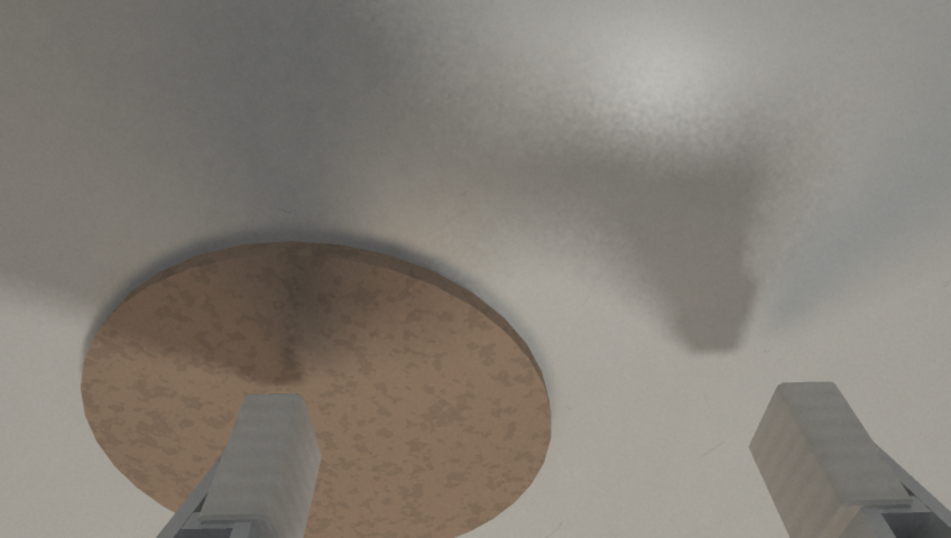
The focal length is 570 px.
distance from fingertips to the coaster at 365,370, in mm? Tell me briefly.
Straight-line range from the fingertips to the coaster: 35 millimetres.
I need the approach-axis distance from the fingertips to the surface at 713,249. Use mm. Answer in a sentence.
Depth-wise, along the approach, the surface at 713,249 lies in front of the fingers by 19 millimetres.
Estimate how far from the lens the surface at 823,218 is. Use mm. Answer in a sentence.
In this image, the depth of the surface at 823,218 is roughly 98 millimetres.
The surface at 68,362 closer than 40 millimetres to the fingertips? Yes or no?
No
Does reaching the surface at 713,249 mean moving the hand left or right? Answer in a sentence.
Relative to the end effector, the surface at 713,249 falls on the right.
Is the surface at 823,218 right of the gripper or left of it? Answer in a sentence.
The lateral correction needed for the surface at 823,218 is to the right.
